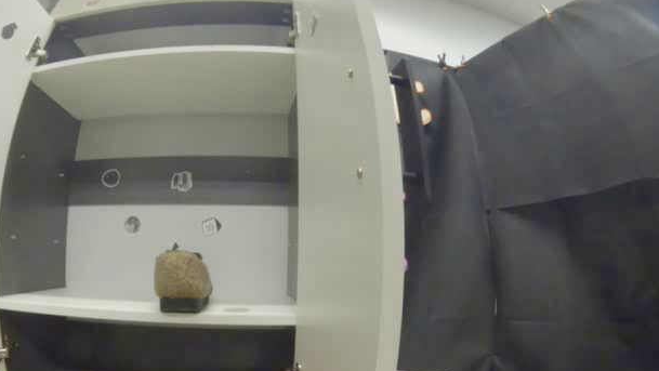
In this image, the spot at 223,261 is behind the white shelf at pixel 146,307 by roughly 28.4 cm.
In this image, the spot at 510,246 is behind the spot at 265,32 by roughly 33.8 cm.
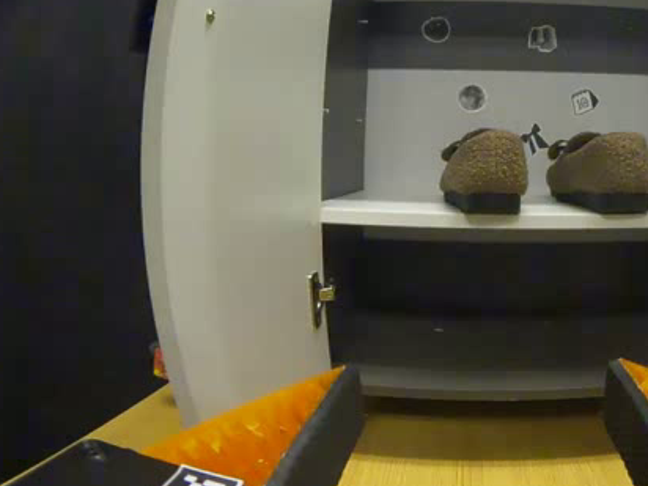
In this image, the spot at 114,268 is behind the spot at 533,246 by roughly 31.2 cm.
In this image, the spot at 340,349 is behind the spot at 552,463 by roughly 10.7 cm.
